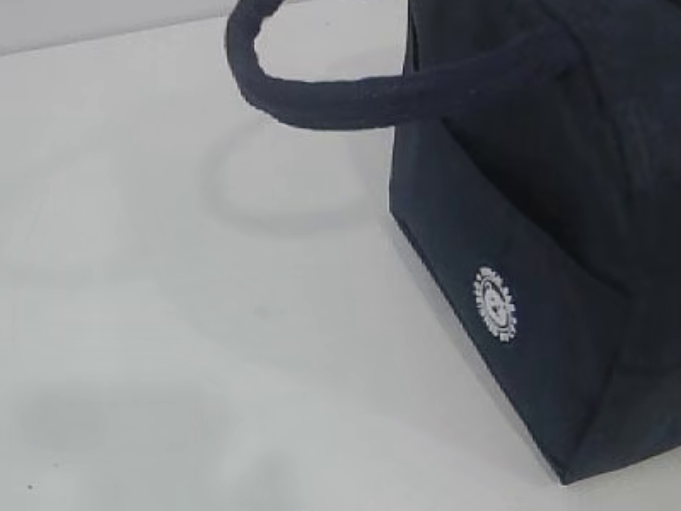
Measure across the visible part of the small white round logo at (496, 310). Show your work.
Physical size ~ 3.6 cm
Opposite edges: (486, 267), (504, 342)
Size in the image = sqrt((504 - 486)**2 + (342 - 267)**2) = 77 px
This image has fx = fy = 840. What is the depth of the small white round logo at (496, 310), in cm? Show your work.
Distance = focal length * physical size / size in the image = 840 * 3.6 / 77 = 39.3 cm
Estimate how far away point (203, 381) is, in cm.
44.0
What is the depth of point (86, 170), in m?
0.549
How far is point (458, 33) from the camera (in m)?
0.339
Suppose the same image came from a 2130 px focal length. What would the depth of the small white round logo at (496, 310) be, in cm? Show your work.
Distance = focal length * physical size / size in the image = 2130 * 3.6 / 77 = 99.6 cm
